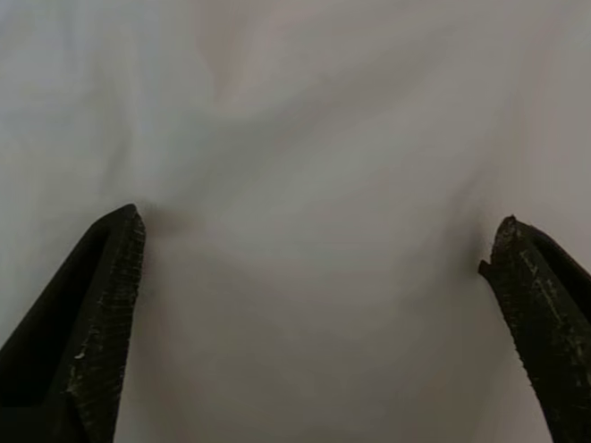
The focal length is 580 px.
> What's the camera depth reading for the duvet at pixel <311, 70>, in cm? Answer in JSON.
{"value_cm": 13.6}
> Give the 3D distance separating the duvet at pixel <311, 70> and point <353, 383>. Answer in cm. Answer in JSON.
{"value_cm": 7.2}
> What's the camera depth reading for point <282, 296>, in cm? Answer in JSON.
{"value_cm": 12.5}
> From the camera, how far is point <237, 62>, in cm? Answer in JSON.
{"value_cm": 13.6}
> How far is point <422, 361> from me, looking through this camera, in cm? Answer in JSON.
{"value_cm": 12.7}
> For the log: distance between point <282, 296> and point <292, 40>, in cm? Answer in JSON.
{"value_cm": 6.0}
